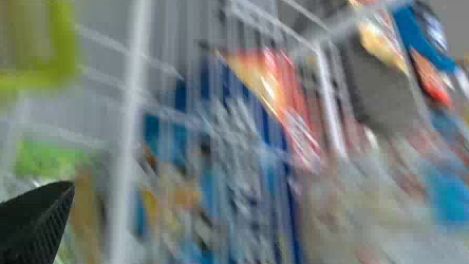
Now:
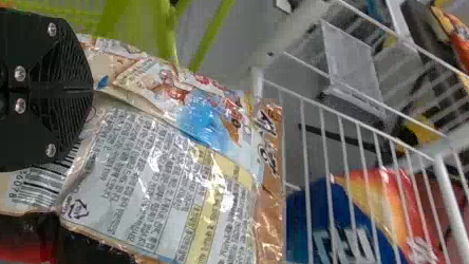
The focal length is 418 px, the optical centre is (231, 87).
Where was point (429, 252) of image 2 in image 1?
[298, 119]
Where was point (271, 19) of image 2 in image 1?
out of view
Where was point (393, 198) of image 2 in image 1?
[272, 74]
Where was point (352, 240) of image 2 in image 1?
[231, 107]
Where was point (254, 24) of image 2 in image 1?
out of view
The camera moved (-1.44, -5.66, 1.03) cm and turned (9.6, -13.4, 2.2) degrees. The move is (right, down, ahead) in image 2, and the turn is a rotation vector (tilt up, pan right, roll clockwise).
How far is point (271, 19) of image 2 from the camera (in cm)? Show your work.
Match in image 1: out of view, so can't triangulate
Depth ≈ 217.8 cm
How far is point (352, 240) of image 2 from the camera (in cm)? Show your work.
Match in image 1: (231, 107)
Lens distortion: small
With the camera's turn undone = (231, 107) rotated by (-9.6, 13.4, -2.2) degrees = (334, 178)
Shift in y = 178 − 240 = -62 px
Pixels from centre = 178 − 87 = 91 px
Depth = (focal length × move down − pixels from centre × move ahead) ÷ shift = (418 × (-5.66) − 91 × 1.03) ÷ (-62) = (-2365.88 − 93.73) ÷ (-62) = -2459.61 ÷ (-62) = 39.7 cm
